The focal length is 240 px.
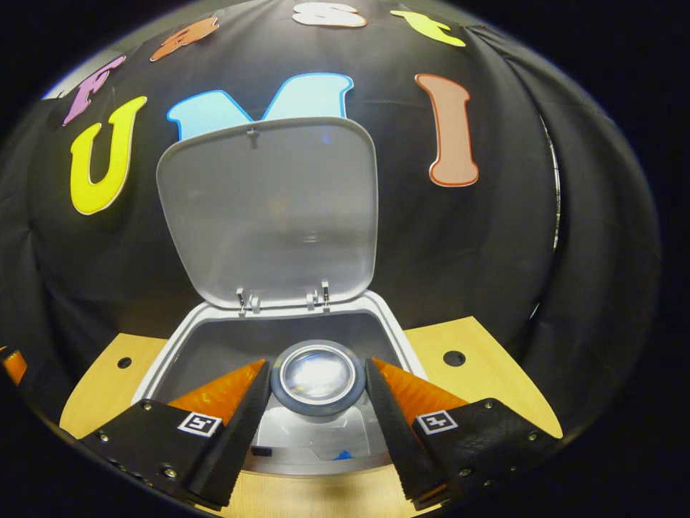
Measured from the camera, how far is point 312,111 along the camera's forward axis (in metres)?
0.30

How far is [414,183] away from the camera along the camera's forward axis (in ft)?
1.27

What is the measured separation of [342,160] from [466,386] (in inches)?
18.86

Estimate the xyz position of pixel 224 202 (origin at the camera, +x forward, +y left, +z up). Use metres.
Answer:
(0.168, 0.099, 0.055)

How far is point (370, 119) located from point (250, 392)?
0.43m

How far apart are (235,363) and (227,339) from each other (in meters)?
0.06

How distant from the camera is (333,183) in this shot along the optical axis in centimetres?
17.4

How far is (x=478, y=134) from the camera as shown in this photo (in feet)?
1.19

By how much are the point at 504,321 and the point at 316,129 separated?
73.1cm

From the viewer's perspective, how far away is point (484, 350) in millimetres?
428

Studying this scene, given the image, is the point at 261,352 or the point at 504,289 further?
the point at 504,289

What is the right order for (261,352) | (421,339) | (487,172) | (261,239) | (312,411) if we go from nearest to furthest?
(312,411)
(261,239)
(261,352)
(487,172)
(421,339)

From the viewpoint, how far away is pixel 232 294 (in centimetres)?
22.0

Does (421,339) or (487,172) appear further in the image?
(421,339)

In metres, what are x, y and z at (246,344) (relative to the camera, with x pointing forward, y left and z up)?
(0.244, 0.117, -0.119)

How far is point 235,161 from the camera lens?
0.498ft

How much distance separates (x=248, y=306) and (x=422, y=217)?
0.35 m

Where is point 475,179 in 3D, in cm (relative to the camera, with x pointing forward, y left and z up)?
(40.5, -28.4, 19.1)

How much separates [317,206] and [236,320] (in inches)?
6.31

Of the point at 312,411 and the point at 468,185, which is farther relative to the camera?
the point at 468,185

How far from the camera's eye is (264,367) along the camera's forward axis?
0.12 m

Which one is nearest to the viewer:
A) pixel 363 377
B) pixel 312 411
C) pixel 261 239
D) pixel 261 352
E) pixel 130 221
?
pixel 312 411

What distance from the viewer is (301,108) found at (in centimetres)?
29.2
